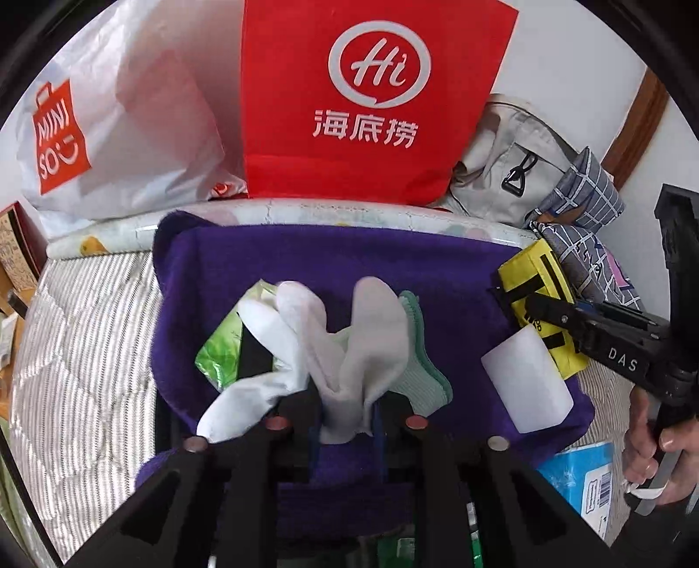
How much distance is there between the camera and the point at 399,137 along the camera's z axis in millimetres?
217

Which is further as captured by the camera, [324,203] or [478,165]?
[478,165]

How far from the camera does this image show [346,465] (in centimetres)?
14.9

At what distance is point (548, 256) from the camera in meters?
0.158

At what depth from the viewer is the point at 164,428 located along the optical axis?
11.3 cm

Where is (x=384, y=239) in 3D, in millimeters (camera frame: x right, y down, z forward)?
(33, -53, 217)

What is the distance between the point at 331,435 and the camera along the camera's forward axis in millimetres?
103

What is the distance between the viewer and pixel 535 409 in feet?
0.508

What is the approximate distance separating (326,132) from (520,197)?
0.825 ft

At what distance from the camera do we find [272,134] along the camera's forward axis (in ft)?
0.670

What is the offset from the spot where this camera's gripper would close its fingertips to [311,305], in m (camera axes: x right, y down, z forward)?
(-0.017, -0.034, 0.011)

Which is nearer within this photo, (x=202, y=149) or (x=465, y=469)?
(x=465, y=469)

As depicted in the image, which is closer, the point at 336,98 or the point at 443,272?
the point at 336,98

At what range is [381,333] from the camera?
10.9cm

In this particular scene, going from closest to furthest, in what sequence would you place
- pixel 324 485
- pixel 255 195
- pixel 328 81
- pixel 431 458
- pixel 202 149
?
pixel 431 458, pixel 324 485, pixel 328 81, pixel 202 149, pixel 255 195

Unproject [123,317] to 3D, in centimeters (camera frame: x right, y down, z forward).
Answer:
(-18.8, 1.1, 17.1)

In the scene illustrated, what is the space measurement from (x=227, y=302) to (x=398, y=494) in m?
0.179

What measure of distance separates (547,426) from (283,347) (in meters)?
0.200

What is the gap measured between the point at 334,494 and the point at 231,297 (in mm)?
154

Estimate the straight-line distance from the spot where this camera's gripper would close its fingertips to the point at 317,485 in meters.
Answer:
0.081

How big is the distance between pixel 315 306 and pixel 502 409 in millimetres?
176

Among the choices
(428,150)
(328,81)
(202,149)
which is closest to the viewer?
(328,81)

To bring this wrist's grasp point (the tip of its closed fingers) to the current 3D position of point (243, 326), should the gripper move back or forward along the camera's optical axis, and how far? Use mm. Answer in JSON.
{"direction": "forward", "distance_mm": 27}

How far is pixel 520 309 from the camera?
18.3 cm

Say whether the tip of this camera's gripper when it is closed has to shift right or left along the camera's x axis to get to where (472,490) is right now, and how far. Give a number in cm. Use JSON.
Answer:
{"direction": "right", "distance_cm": 3.8}

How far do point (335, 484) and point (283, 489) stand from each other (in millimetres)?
33

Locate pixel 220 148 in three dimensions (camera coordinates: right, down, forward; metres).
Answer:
(-0.131, -0.163, 0.225)
